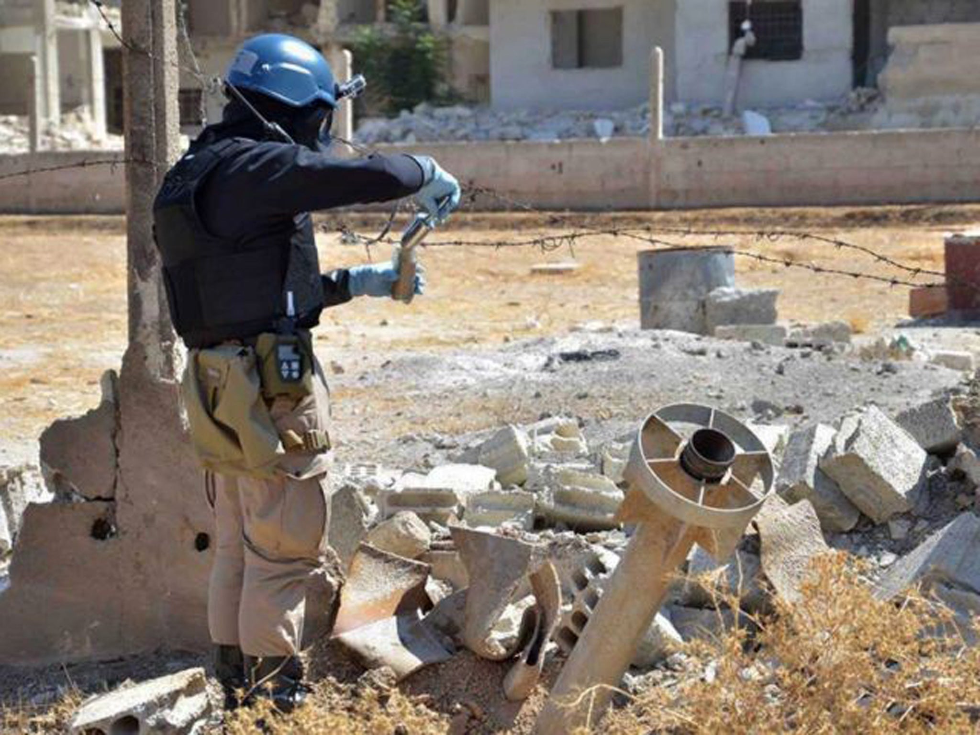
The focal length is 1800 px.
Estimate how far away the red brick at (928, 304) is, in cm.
1510.2
